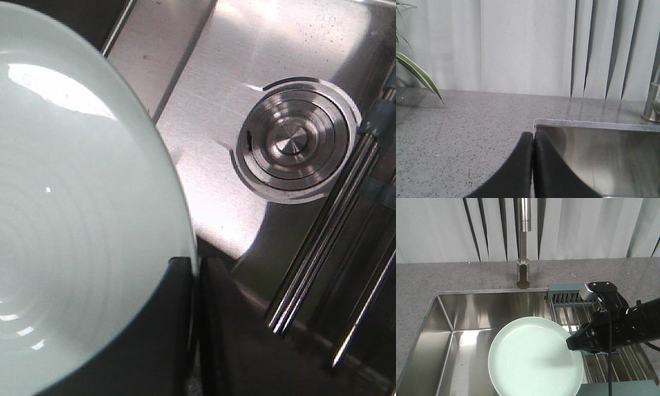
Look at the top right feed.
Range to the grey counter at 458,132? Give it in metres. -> 0.394 m
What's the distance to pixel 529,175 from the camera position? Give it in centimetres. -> 7.1 cm
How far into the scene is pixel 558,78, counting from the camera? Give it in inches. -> 24.3 in
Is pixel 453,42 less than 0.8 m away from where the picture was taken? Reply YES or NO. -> YES
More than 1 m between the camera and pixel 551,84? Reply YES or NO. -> NO
